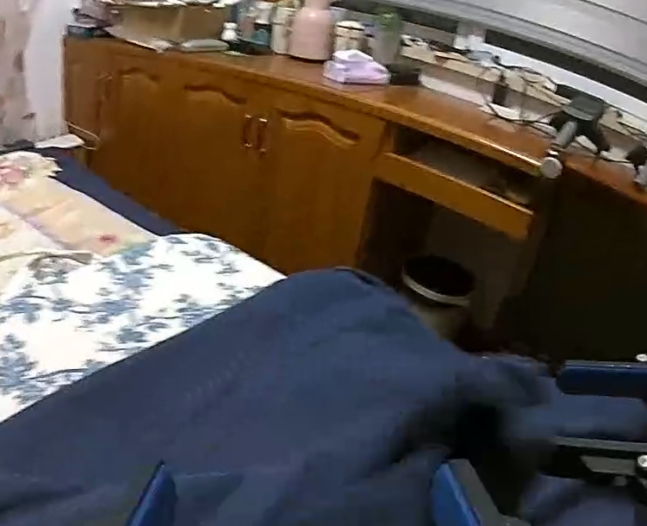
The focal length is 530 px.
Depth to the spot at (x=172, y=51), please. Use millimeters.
1563 millimeters.
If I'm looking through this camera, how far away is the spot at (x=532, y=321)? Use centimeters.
83.3 centimeters.
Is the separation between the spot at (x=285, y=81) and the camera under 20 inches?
No.
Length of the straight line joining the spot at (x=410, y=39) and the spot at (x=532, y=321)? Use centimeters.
110.9 centimeters.
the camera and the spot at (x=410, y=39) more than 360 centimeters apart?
No.
